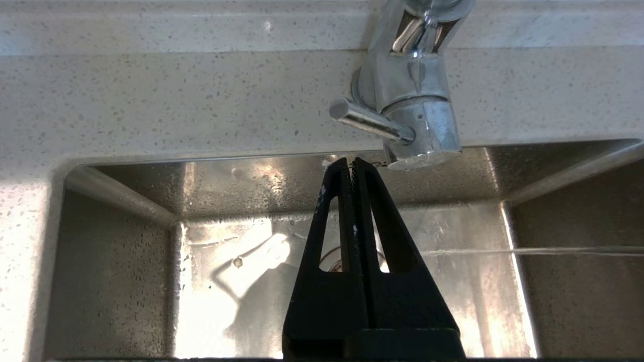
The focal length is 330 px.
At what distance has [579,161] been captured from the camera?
0.34m

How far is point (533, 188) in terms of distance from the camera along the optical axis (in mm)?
394

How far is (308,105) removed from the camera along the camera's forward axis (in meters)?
0.29

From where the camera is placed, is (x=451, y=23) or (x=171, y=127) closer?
(x=451, y=23)

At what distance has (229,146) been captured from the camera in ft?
0.90

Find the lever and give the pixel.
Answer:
(370, 122)

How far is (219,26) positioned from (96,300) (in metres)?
0.25

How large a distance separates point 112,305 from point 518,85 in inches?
17.00

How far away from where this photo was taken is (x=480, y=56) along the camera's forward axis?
0.994 ft

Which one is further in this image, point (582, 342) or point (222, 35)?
point (582, 342)

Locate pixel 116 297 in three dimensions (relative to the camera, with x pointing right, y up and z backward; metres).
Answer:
(-0.194, -0.105, -0.305)

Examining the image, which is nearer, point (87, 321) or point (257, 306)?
point (87, 321)

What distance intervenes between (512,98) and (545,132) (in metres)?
0.04

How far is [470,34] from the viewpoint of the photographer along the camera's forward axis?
0.28m

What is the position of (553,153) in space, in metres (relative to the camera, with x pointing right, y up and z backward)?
(0.228, 0.033, -0.321)

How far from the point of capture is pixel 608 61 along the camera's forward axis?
0.31 meters

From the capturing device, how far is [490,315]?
0.46m

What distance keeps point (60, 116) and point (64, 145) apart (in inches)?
1.00
